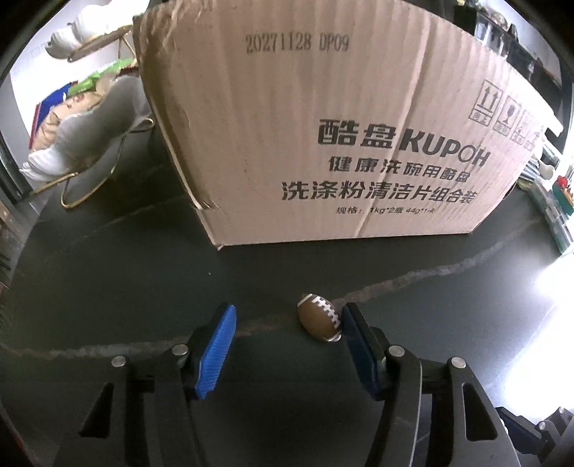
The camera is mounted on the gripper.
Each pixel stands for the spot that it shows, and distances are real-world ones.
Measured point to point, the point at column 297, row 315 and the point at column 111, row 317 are 6 inches apart.
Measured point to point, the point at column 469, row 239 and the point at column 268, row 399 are 8 inches apart.
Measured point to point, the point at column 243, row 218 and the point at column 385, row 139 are 3 inches apart.
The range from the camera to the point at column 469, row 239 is 6 inches.
